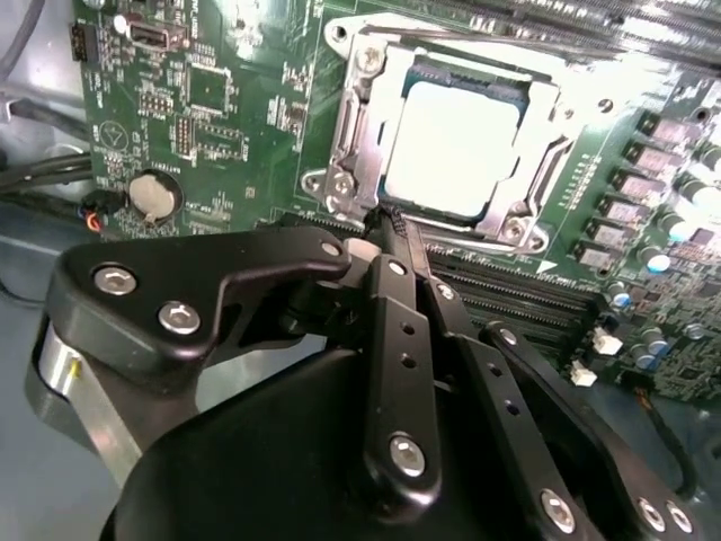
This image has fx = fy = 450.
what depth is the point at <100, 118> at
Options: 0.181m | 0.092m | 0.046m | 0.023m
0.181m
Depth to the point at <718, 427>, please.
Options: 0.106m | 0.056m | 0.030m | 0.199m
0.199m
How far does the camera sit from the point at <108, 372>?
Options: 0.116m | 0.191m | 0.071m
0.071m
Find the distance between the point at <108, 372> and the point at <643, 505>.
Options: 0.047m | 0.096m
0.096m
